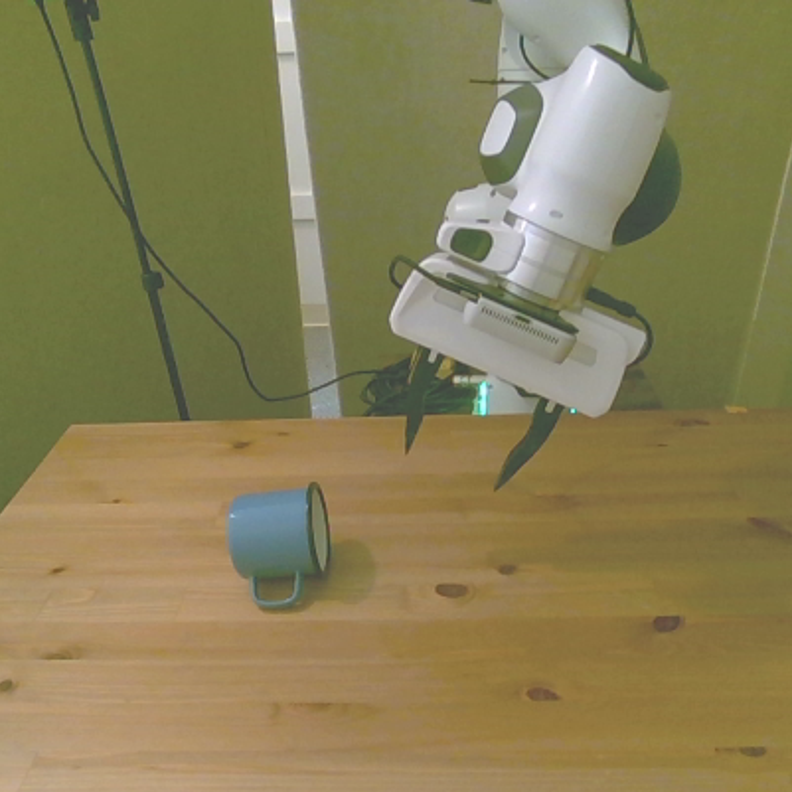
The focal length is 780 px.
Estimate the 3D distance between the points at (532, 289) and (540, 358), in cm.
6.5
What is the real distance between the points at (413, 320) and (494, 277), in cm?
7.5
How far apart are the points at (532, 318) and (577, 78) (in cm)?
17.5
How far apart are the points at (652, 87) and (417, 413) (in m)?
0.304
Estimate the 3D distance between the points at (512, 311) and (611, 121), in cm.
15.5
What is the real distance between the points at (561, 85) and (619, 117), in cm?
5.8
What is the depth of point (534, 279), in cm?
59.2
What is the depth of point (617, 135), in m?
0.549
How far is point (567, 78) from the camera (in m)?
0.568
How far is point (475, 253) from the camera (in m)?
0.603
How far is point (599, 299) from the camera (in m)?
0.627
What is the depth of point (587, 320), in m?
0.623
